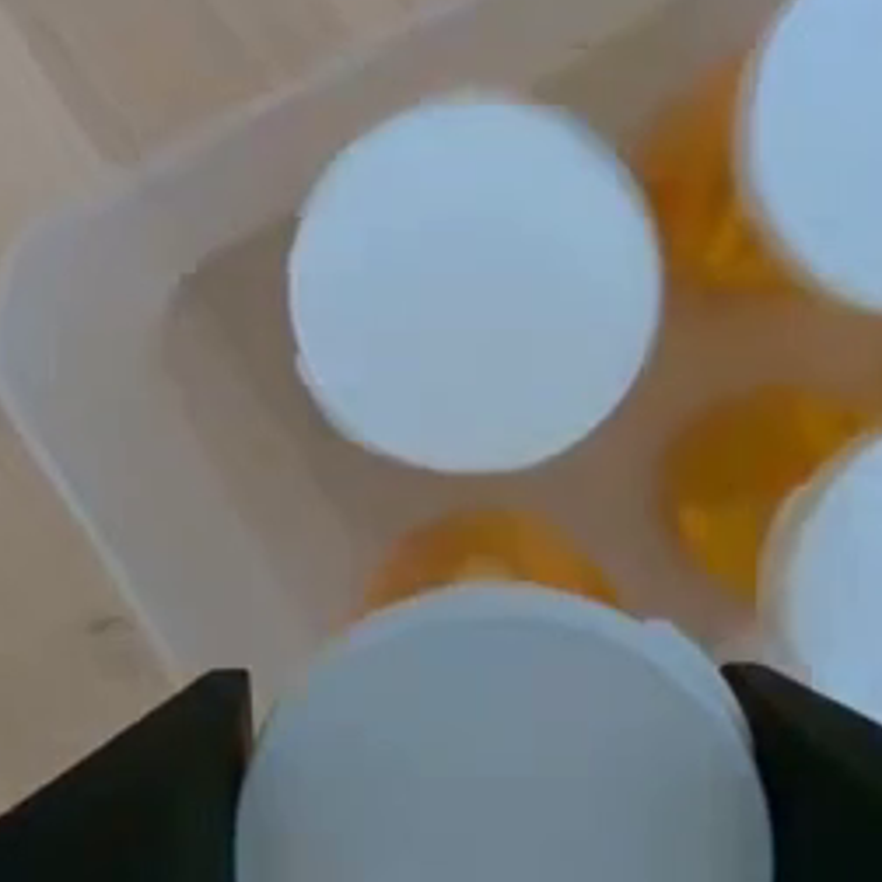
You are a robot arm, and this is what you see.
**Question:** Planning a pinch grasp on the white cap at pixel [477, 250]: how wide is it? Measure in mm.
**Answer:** 44 millimetres.

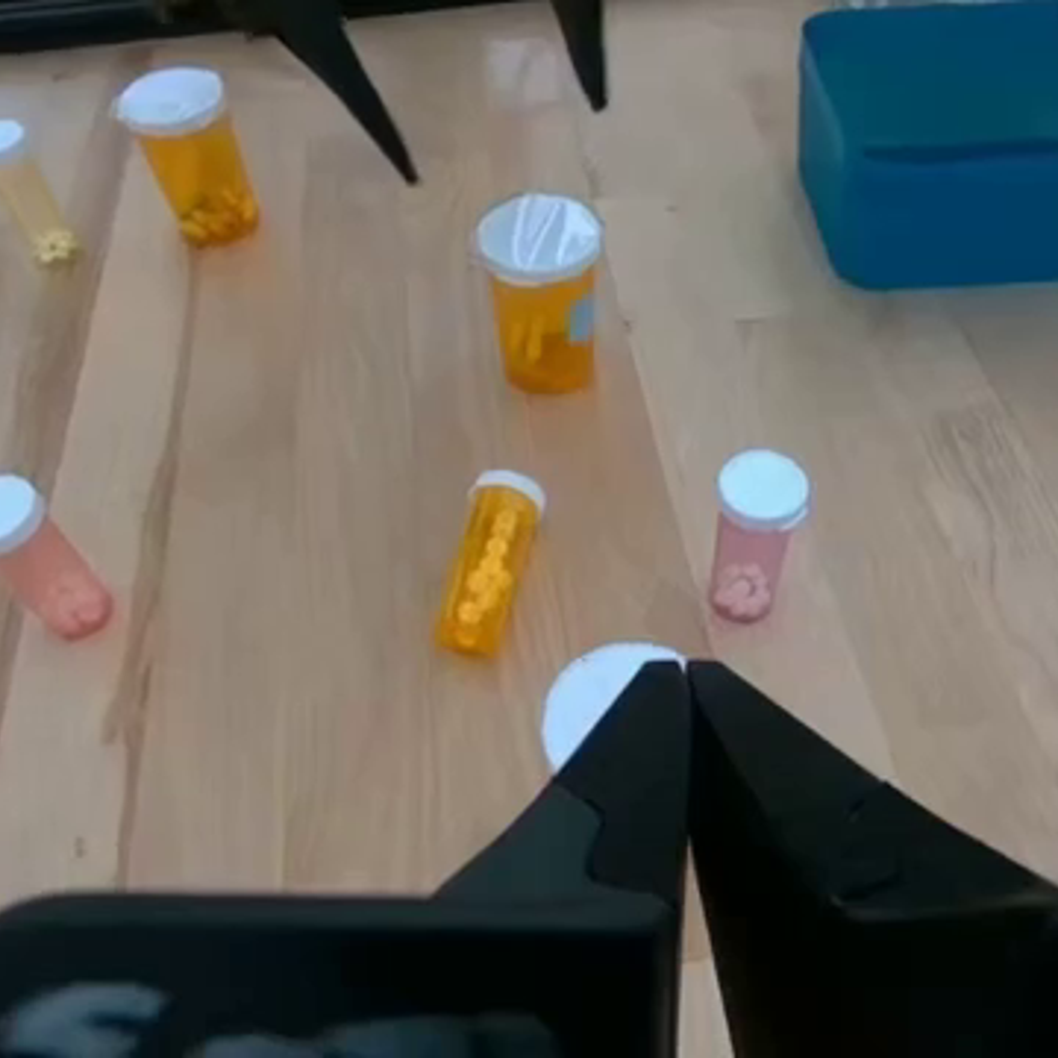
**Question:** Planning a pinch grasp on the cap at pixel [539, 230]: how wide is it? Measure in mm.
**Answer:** 46 millimetres.

